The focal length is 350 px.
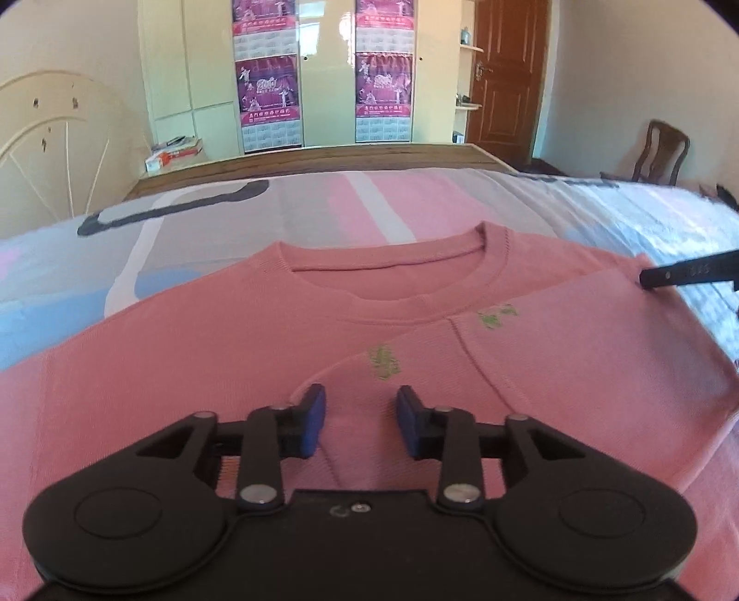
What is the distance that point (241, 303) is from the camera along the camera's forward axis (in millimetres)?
209

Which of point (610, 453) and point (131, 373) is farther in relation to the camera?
point (131, 373)

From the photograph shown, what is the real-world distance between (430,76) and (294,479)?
8.211 ft

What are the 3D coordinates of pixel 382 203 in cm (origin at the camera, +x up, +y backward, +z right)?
(10.9, -32.2, 1.9)

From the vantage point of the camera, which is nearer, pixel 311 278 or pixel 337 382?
pixel 337 382

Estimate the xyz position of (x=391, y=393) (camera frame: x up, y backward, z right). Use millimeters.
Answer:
(-37, -161, 14)

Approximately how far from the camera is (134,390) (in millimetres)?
154

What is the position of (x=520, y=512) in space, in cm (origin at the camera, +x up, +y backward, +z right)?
(-3.7, -5.2, 2.9)

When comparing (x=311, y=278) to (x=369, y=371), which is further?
(x=311, y=278)

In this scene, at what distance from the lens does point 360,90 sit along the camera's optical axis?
1.895 meters

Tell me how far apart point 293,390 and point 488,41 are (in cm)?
318.2

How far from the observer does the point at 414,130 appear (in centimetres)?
215.3

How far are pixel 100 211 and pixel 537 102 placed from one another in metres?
3.491

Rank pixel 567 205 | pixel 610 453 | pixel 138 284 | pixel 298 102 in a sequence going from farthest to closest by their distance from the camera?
pixel 298 102 → pixel 567 205 → pixel 138 284 → pixel 610 453

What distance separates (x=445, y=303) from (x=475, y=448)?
0.140m

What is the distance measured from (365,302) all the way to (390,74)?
2278 mm

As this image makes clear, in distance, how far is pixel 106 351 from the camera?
0.561 feet

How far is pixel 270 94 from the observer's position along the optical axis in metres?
1.784

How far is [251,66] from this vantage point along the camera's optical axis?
5.335 feet

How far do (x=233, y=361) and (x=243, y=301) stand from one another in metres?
0.051

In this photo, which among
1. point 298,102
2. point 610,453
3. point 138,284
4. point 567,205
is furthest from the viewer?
point 298,102

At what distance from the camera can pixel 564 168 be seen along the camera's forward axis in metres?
2.594

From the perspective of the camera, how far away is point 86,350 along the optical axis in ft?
0.556
